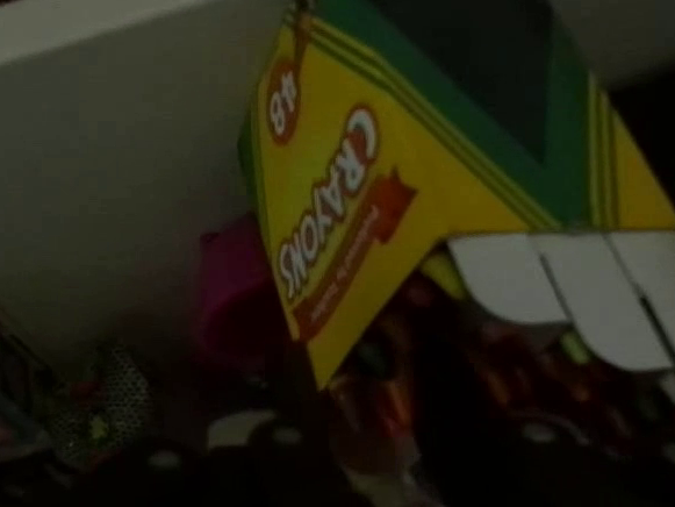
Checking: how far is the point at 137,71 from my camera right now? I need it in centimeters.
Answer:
about 21.1cm
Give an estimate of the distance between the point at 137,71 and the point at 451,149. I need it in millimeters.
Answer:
about 87mm
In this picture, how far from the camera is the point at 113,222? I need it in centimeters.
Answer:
about 25.7cm
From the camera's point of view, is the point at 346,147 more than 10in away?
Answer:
no
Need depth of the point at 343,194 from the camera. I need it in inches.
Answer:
about 7.4in
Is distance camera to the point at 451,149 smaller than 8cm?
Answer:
no
